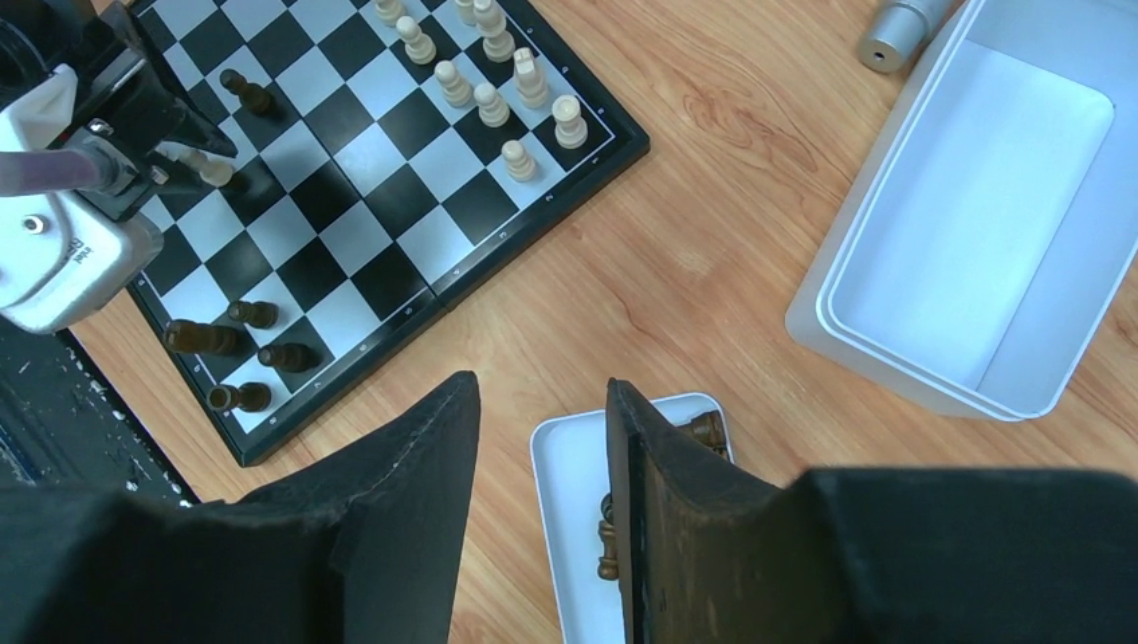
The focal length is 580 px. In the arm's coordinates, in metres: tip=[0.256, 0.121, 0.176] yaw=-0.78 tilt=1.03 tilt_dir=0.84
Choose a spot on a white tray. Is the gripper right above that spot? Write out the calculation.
White tray: pixel (566, 443)
Going straight down, the gripper lands at: (578, 396)
Offset right in the picture ≈ -0.007 m
Offset up in the picture ≈ -0.024 m
Picture right, in the arm's axes = (cos(yaw), sin(yaw)) = (cos(-0.78), sin(-0.78)) = (0.711, -0.703)
Picture up, in the arm's axes = (-sin(yaw), cos(yaw)) = (0.703, 0.711)
Move = offset right * picture right + offset up * picture up = -0.007 * (0.711, -0.703) + (-0.024) * (0.703, 0.711) = (-0.022, -0.012) m
New position = tip + move = (0.256, 0.121) + (-0.022, -0.012) = (0.234, 0.109) m
Length of the move = sqrt((-0.022)^2 + (-0.012)^2) = 0.025 m
Lined up (within 0.02 m)? 0.025 >= 0.02, so no
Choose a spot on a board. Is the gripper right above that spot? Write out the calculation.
Board: pixel (373, 213)
Going straight down, the gripper lands at: (578, 396)
Offset right in the picture ≈ -0.113 m
Offset up in the picture ≈ 0.100 m
Picture right, in the arm's axes = (cos(yaw), sin(yaw)) = (cos(-0.78), sin(-0.78)) = (0.711, -0.703)
Picture up, in the arm's axes = (-sin(yaw), cos(yaw)) = (0.703, 0.711)
Move = offset right * picture right + offset up * picture up = -0.113 * (0.711, -0.703) + 0.100 * (0.703, 0.711) = (-0.010, 0.151) m
New position = tip + move = (0.256, 0.121) + (-0.010, 0.151) = (0.246, 0.272) m
Length of the move = sqrt((-0.010)^2 + 0.151^2) = 0.151 m
Lined up (within 0.02 m)? 0.151 >= 0.02, so no
